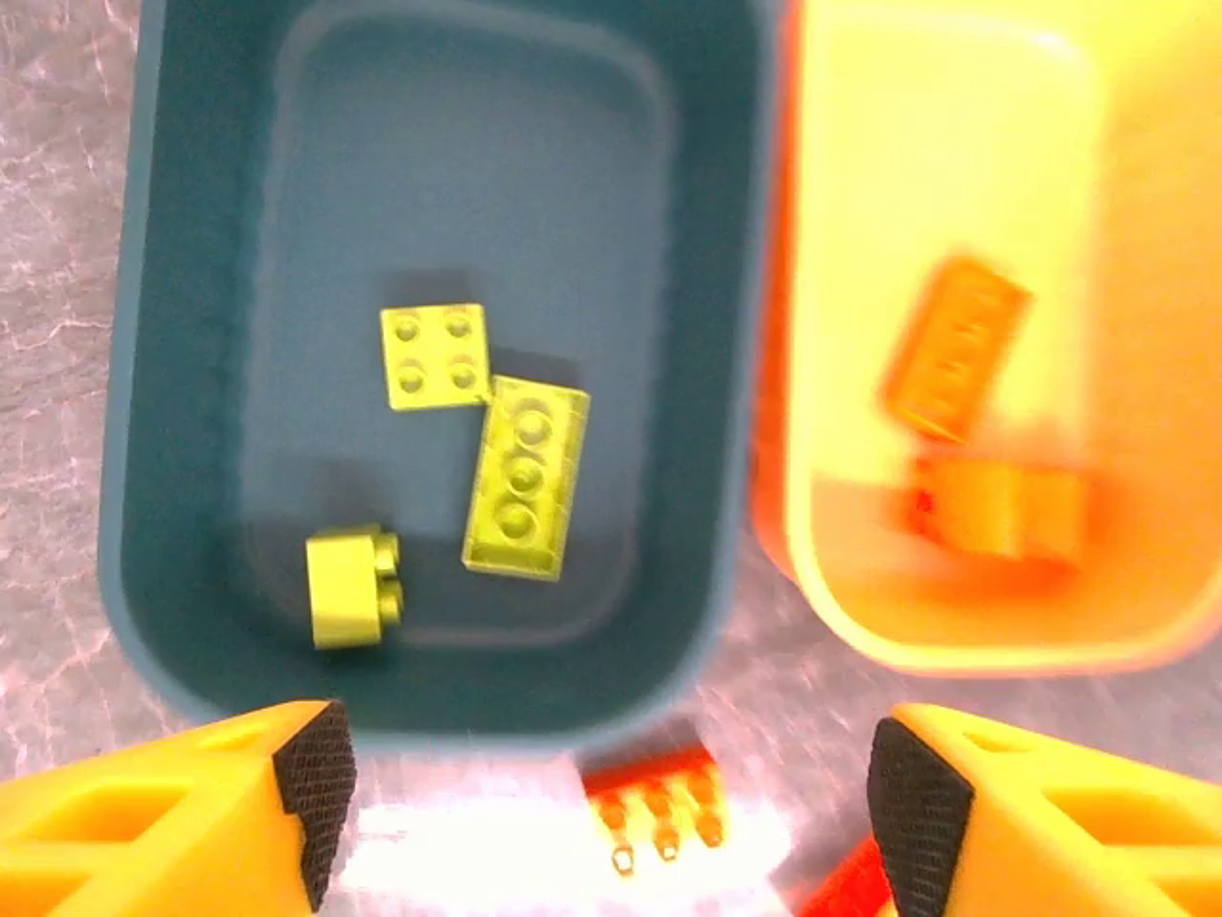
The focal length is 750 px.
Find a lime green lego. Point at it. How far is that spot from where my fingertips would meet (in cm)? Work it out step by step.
Where the fingertips would meet: pixel (611, 738), depth ≈ 9.4 cm
Lime green lego: pixel (434, 344), depth ≈ 23.7 cm
Forward = object depth − fingertip depth = 23.7 − 9.4 = 14.3 cm
Right of the fingertips ≈ -5.4 cm
Down from the fingertips ≈ -7.1 cm
Straight-line distance = √(forward² + right² + down²) = √(14.3² + (-5.4)² + (-7.1)²) = 16.9 cm
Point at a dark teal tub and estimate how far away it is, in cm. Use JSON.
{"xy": [545, 161], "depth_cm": 26.1}
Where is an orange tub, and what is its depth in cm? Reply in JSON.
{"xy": [1037, 134], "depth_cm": 29.1}
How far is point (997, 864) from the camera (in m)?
0.066
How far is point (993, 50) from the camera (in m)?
0.285
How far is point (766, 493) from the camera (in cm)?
23.7
